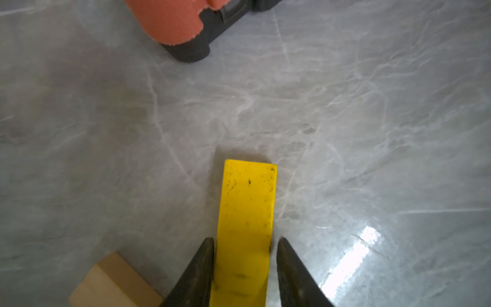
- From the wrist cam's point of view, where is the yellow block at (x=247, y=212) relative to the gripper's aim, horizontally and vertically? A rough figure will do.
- Right: 0 centimetres, up: 2 centimetres.
